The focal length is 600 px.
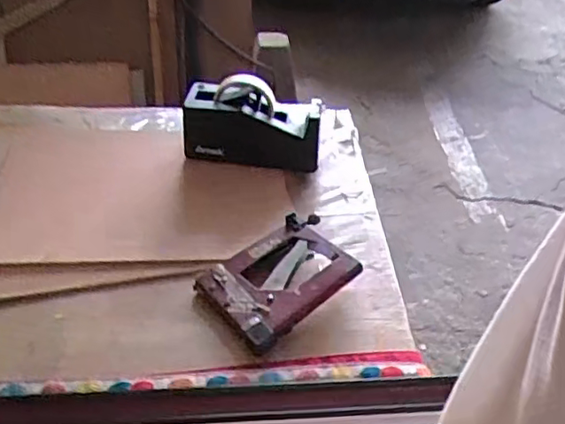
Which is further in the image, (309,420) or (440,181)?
(440,181)

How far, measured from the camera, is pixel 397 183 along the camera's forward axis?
7.162ft

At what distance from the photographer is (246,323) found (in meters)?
0.645

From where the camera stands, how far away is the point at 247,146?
875 mm

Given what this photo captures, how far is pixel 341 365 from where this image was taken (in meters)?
0.621

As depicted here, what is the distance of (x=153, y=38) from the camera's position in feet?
5.520

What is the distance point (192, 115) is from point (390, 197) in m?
1.364

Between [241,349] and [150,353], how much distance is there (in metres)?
0.098

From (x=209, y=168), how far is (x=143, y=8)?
0.991 m

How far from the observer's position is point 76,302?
67.7 cm

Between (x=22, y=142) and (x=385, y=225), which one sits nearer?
(x=22, y=142)

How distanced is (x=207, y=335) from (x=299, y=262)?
0.142m

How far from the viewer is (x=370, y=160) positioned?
2259 mm

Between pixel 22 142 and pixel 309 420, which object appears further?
pixel 22 142

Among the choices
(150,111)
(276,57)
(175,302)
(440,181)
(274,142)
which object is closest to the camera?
(175,302)

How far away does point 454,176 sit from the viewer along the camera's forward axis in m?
2.253

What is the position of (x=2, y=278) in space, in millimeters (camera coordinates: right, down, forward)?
(-327, 78, 698)

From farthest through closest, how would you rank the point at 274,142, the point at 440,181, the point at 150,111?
the point at 440,181 → the point at 150,111 → the point at 274,142

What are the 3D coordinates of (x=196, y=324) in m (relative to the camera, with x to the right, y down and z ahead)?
(-0.095, 0.123, 0.660)

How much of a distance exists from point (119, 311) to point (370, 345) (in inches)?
10.99

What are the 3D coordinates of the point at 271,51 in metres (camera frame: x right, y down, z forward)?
(-0.048, -0.689, 2.583)

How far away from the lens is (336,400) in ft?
1.882

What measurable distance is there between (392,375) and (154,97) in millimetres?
1407
